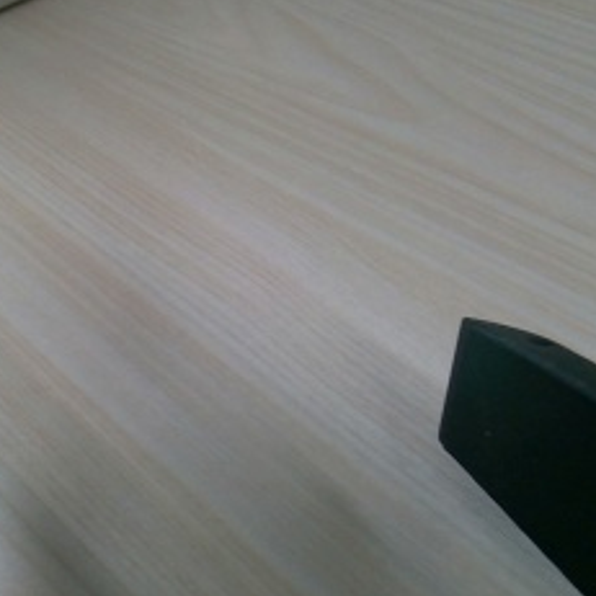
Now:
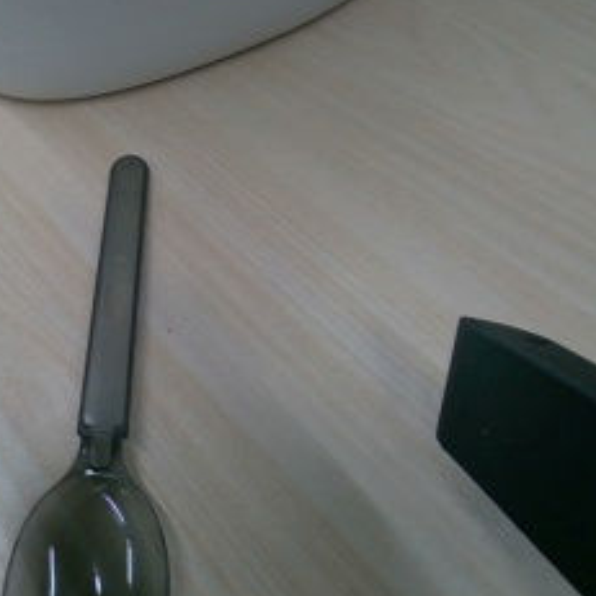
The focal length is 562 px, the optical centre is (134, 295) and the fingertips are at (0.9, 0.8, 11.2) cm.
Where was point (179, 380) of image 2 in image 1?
out of view
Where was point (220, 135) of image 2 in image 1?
out of view
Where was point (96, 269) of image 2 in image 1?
out of view
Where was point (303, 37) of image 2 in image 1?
out of view
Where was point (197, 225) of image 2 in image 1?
out of view
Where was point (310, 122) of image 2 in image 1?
[64, 59]
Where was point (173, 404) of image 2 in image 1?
out of view
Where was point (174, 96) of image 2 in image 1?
out of view
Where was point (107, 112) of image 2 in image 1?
out of view
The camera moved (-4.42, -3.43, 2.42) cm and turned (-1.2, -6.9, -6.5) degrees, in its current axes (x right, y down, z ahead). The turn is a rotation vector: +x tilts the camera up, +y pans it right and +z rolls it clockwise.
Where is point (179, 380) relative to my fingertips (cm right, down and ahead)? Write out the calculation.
In image 1: out of view, so can't triangulate
Depth ≈ 12.9 cm
Right of the camera = (x - centre x) × depth / focal length = (179 - 134) × 12.9 / 562 = 1.0 cm
Down from the camera = (y - centre y) × depth / focal length = (380 - 295) × 12.9 / 562 = 2.0 cm
From the fingertips = (right, down, depth) - fingertips = (1.0, 2.0, 12.9) - (0.9, 0.8, 11.2) = (0.1, 1.2, 1.7) cm
Between the fingers? maybe
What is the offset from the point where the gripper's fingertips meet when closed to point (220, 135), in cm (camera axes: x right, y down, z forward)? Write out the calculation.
In image 1: out of view, so can't triangulate
Depth ≈ 16.7 cm
Right of the camera = (x - centre x) × depth / focal length = (220 - 134) × 16.7 / 562 = 2.6 cm
Down from the camera = (y - centre y) × depth / focal length = (135 - 295) × 16.7 / 562 = -4.8 cm
From the fingertips = (right, down, depth) - fingertips = (2.6, -4.8, 16.7) - (0.9, 0.8, 11.2) = (1.7, -5.6, 5.5) cm
Between the fingers? no
